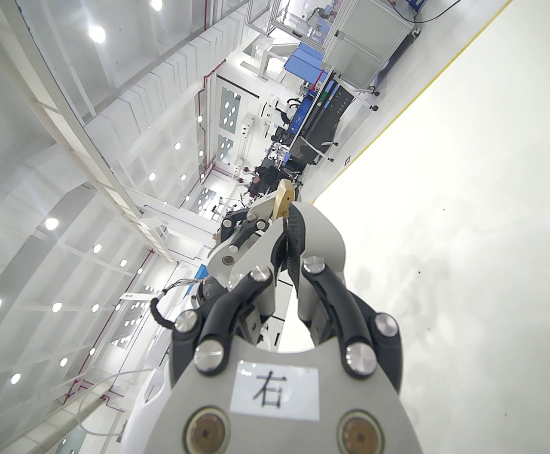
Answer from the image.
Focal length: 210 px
the spot at pixel (x=457, y=353) depth: 16.6 centimeters
lens-to-spot at pixel (x=362, y=145) distance: 241.3 centimeters
direct distance the spot at pixel (x=299, y=338)–the spot at pixel (x=362, y=145): 244.6 centimeters
foreground pick, the spot at pixel (x=457, y=412) vs the spot at pixel (x=339, y=78): the spot at pixel (x=457, y=412)
the spot at pixel (x=412, y=348) camera range: 20.8 centimeters
the spot at pixel (x=356, y=65) camera distance: 263.7 centimeters
estimated 3D distance, the spot at pixel (x=457, y=412) to the spot at pixel (x=356, y=65): 338.8 centimeters
depth at the spot at pixel (x=299, y=338): 44.7 centimeters
